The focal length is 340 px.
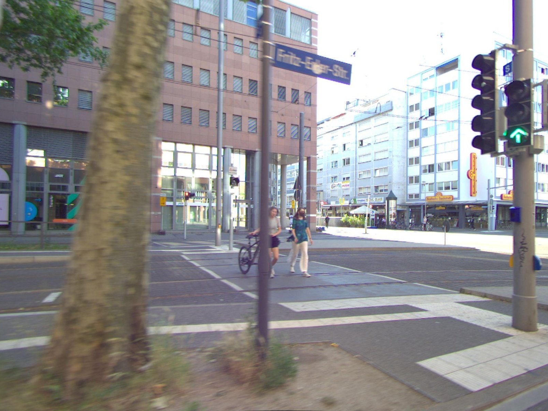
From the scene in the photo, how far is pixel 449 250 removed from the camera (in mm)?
13810

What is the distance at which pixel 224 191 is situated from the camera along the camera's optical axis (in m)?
28.0

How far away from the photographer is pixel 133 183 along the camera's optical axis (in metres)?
2.76

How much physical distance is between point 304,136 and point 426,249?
19.3 metres

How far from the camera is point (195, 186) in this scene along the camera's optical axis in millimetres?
27322

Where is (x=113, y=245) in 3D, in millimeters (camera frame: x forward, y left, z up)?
(2641, 1233, -295)

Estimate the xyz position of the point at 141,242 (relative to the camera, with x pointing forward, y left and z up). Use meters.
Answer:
(2.88, 1.11, -0.30)

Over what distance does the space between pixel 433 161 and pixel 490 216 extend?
1150 cm

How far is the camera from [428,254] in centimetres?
1247

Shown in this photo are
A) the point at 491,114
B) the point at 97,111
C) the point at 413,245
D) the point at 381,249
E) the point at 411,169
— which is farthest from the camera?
the point at 411,169

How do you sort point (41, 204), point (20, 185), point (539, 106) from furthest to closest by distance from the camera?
point (41, 204), point (20, 185), point (539, 106)

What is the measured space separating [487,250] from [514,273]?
11338mm

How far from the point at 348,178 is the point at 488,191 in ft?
84.2

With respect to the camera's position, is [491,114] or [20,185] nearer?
[491,114]

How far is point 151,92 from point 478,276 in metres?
8.40

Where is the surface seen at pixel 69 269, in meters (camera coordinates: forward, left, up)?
(8.85, 5.24, -1.57)

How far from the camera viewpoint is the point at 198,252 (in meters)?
12.2

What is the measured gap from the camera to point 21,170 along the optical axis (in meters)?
22.0

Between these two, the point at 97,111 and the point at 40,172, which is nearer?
the point at 97,111

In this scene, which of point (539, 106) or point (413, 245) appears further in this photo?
point (413, 245)

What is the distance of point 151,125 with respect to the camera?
9.65 feet

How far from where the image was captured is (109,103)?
8.82 feet

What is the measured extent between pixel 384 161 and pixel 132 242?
56.7 meters
